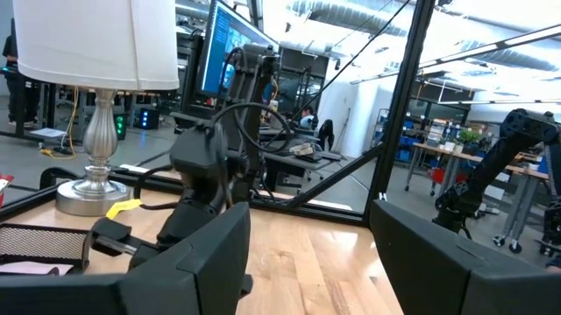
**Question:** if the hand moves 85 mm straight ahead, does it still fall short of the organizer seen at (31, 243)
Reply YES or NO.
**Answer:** YES

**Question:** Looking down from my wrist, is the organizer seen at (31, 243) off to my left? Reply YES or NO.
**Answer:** YES

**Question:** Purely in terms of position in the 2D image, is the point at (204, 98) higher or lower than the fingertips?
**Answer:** higher

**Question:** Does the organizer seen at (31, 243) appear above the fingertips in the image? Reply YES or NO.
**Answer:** NO

